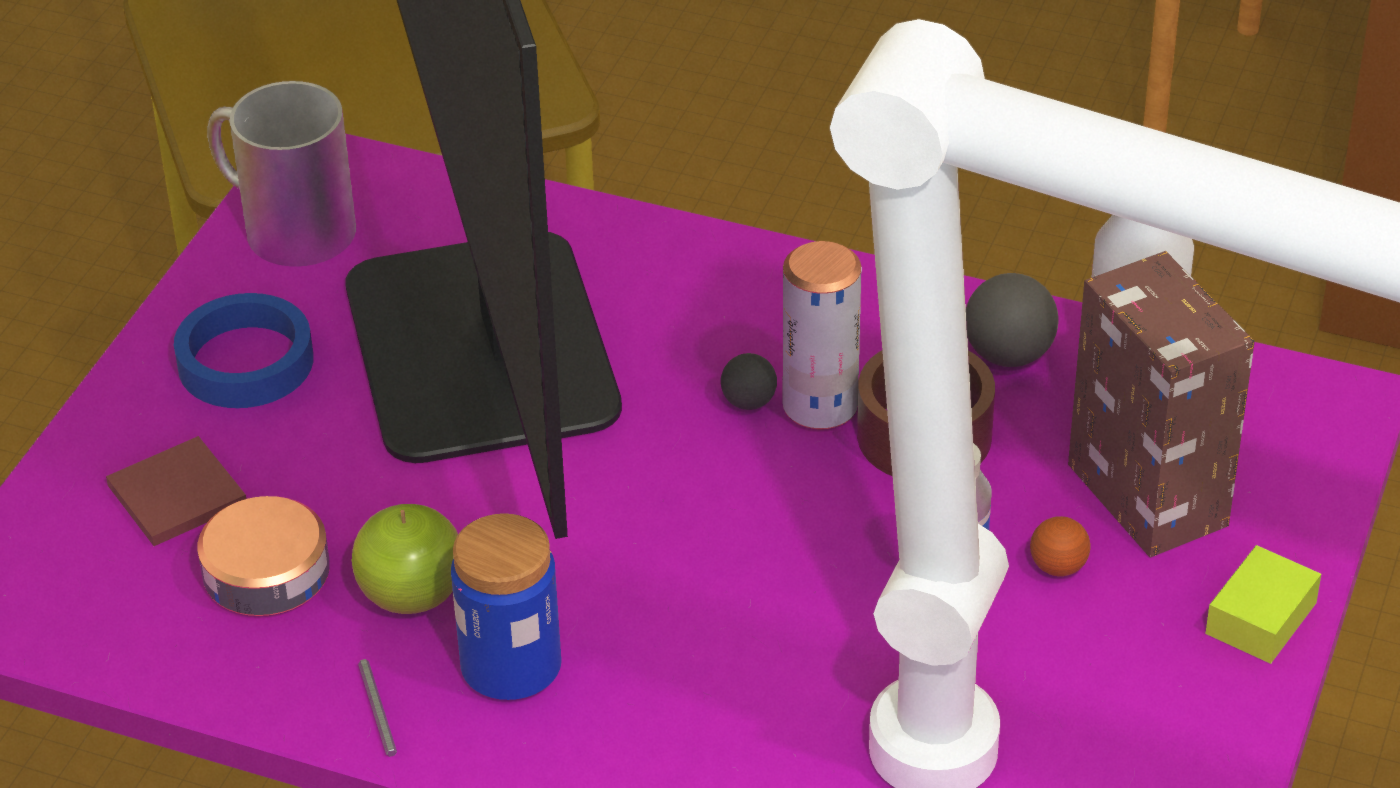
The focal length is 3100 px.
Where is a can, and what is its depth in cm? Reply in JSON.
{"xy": [263, 555], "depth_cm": 204.2}
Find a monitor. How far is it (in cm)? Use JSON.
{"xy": [440, 292], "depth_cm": 227.3}
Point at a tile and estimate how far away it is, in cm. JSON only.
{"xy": [175, 490], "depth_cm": 212.5}
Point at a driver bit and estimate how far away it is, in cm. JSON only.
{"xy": [377, 708], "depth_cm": 198.0}
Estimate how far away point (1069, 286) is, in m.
3.727
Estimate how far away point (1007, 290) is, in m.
2.178
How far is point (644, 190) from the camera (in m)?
3.876
